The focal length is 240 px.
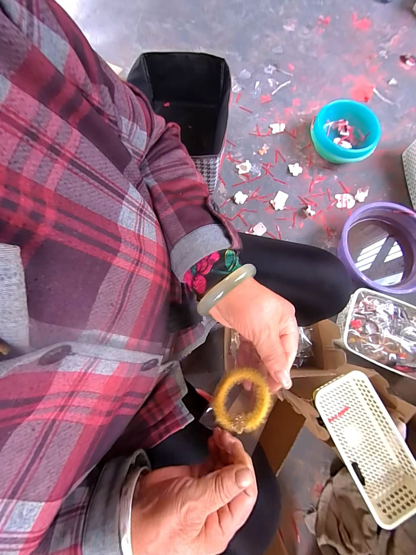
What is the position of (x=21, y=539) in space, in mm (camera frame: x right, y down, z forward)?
(-123, 173, 169)

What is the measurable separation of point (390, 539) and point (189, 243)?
87.9 centimetres

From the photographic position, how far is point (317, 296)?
36.0 cm

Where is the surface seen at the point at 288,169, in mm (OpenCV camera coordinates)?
(303, -410, 866)

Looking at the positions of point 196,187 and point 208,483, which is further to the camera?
point 196,187

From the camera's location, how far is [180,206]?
24.2 centimetres

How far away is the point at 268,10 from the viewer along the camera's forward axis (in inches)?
39.93

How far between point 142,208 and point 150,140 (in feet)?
0.298

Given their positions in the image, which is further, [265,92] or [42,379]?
[265,92]

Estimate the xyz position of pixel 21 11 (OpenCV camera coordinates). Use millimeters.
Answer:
(-95, -137, 119)

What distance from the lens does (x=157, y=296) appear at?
0.225m

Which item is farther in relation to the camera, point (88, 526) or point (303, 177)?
point (303, 177)

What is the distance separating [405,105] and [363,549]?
1.485 m

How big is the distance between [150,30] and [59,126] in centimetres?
140.5

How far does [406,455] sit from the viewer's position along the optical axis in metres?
0.504

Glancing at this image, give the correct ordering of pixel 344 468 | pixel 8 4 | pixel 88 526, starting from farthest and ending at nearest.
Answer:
pixel 344 468, pixel 88 526, pixel 8 4

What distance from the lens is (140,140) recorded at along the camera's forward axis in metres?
0.228

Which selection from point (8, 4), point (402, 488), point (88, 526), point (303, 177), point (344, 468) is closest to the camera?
point (8, 4)

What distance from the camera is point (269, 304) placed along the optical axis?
8.67 inches

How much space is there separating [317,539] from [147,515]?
733 mm

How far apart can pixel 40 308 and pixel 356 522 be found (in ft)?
2.916

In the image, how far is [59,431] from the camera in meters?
0.180

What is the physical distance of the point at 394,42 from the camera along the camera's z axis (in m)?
1.004
